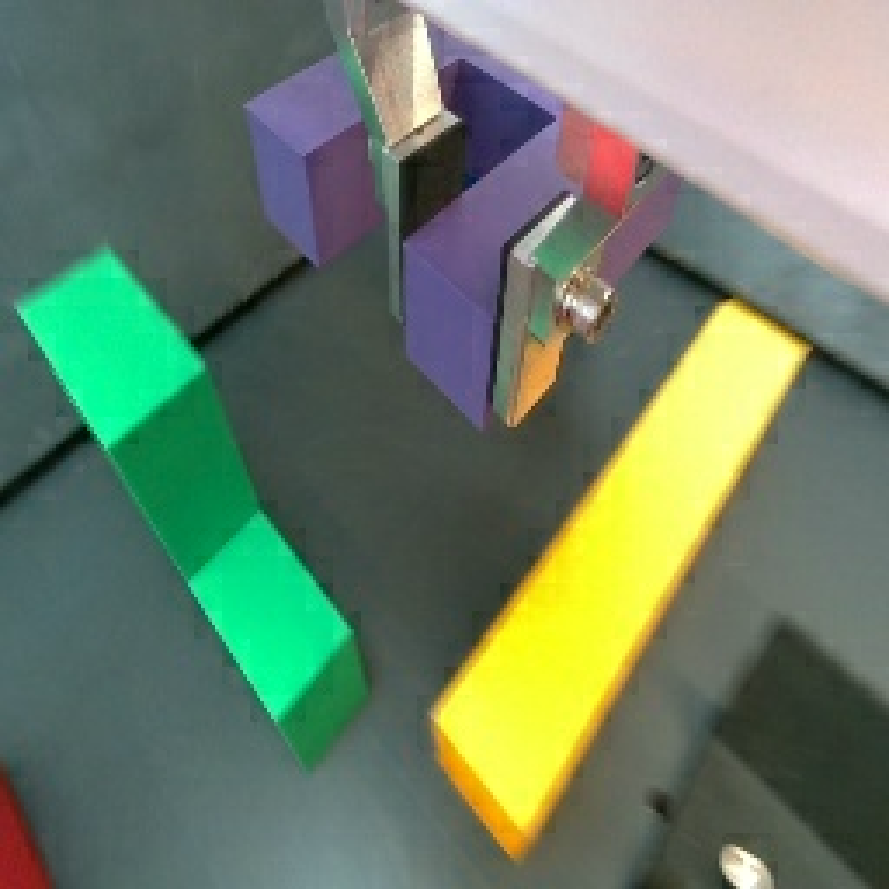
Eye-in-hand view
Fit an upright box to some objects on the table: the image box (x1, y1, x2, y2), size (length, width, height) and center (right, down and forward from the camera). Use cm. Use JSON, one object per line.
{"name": "green zigzag block", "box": [17, 250, 368, 767], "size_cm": [11.1, 3.0, 10.0], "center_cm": [-7.8, 2.2, 18.3]}

